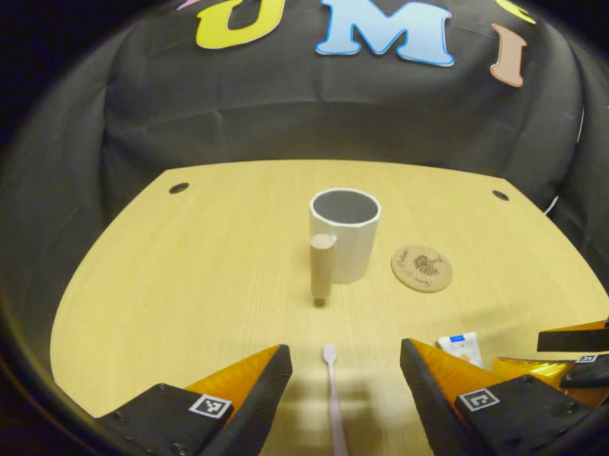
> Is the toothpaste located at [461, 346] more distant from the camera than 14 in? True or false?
False
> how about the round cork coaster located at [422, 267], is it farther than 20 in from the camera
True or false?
False
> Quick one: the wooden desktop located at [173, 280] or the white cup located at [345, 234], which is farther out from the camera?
The wooden desktop
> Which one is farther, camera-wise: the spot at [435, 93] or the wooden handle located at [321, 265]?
The spot at [435, 93]
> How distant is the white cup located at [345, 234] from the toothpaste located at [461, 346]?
7.5 in
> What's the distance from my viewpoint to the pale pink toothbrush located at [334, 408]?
5.7 in
